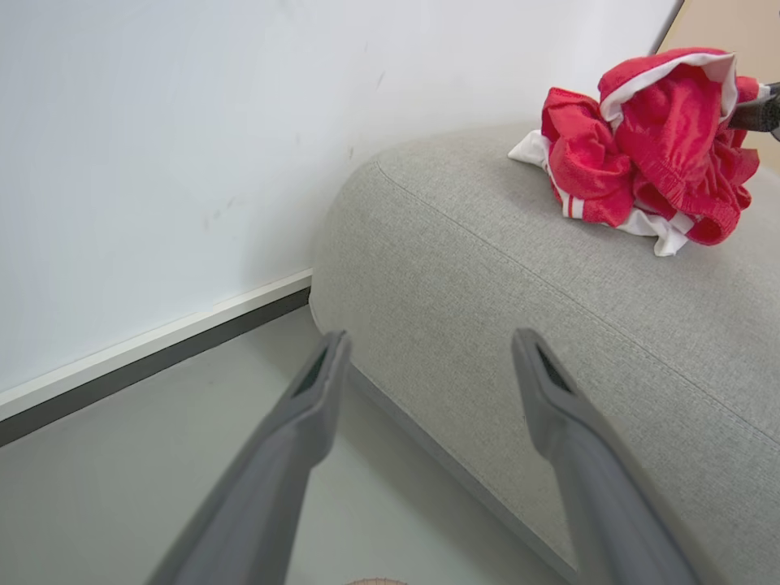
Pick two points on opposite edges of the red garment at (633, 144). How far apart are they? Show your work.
Real span ≈ 15.1 cm
Opposite edges: (551, 144), (739, 146)
Span in pixels = √((739 − 551)² + (146 − 144)²) = 188 px
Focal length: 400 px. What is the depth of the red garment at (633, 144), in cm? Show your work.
Depth = focal length × real span / span in pixels = 400 × 15.1 / 188 = 32.1 cm
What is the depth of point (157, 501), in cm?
40.8
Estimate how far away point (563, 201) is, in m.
0.359
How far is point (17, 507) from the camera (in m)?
0.364
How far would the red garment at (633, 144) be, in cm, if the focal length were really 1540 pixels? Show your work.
Depth = focal length × real span / span in pixels = 1540 × 15.1 / 188 = 123.7 cm
